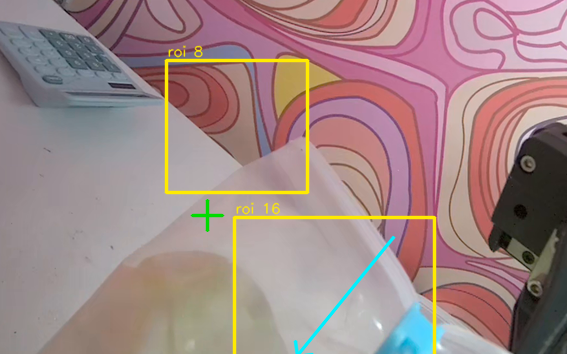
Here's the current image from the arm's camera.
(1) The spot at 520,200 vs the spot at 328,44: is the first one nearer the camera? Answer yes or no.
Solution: yes
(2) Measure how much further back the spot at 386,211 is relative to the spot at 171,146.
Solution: 10.8 cm
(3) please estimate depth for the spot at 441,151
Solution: 63.8 cm
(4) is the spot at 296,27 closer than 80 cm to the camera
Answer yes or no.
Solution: yes
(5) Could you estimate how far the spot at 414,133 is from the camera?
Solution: 64.0 cm
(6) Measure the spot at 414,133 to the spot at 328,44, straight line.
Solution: 17.9 cm
